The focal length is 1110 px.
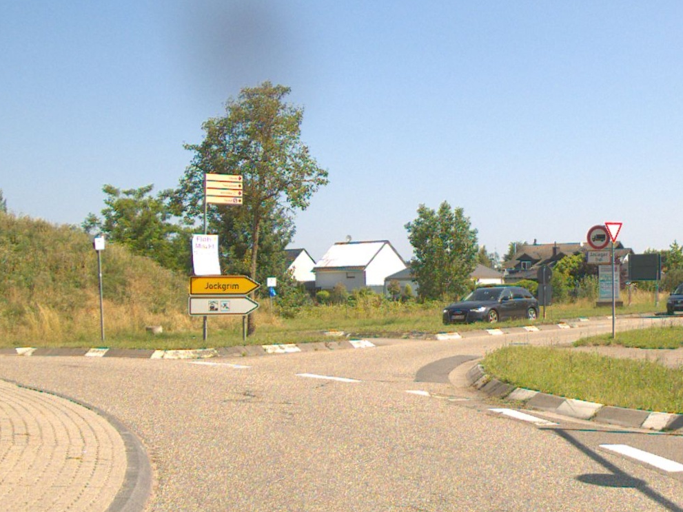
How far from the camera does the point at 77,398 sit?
14.2 m

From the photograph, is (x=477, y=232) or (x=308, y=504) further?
(x=477, y=232)

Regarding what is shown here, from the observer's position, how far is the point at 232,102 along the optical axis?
26.2 m

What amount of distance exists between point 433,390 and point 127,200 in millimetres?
51170

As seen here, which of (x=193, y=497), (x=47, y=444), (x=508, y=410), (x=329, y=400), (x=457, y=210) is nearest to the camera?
(x=193, y=497)

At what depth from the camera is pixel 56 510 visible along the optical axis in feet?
23.1

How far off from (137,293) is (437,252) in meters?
24.4

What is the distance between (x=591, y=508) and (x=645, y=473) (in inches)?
55.5

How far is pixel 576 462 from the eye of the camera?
9359 millimetres

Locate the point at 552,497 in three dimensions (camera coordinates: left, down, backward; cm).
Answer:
(-148, 162, -771)

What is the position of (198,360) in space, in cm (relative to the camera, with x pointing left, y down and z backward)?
(263, 186, -2092)

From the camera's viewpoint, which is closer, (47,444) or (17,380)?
(47,444)

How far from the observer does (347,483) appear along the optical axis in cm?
839

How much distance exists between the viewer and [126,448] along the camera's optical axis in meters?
9.59

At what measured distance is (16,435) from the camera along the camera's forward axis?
33.0 feet

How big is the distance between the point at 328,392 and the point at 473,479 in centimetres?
681

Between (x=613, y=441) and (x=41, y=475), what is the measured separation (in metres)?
5.26

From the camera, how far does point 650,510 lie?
7.14 meters

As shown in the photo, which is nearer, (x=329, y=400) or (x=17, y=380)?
(x=329, y=400)

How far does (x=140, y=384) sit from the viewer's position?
1582 cm

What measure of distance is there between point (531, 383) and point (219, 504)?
7.54 m

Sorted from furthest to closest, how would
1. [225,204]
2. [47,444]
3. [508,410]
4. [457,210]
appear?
[457,210]
[225,204]
[508,410]
[47,444]

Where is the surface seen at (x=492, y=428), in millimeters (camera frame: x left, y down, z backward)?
(-1550, 1697, -11344)
